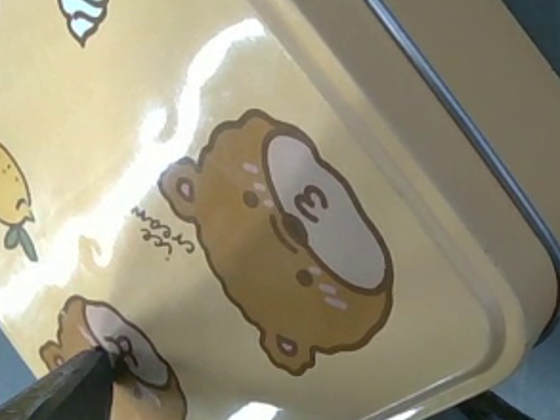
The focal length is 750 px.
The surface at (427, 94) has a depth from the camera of 9.7 cm.
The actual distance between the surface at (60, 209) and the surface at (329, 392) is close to 6.1 cm.
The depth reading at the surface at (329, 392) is 11.2 cm.
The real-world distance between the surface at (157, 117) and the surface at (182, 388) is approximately 5.0 cm.
